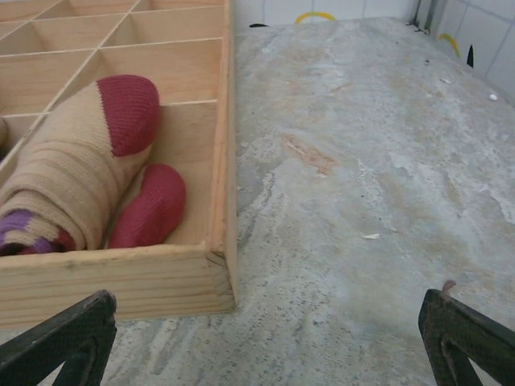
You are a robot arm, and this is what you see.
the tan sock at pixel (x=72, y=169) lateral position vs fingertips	9 cm to the left
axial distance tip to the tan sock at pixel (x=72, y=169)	6 cm
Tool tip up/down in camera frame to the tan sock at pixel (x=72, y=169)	up
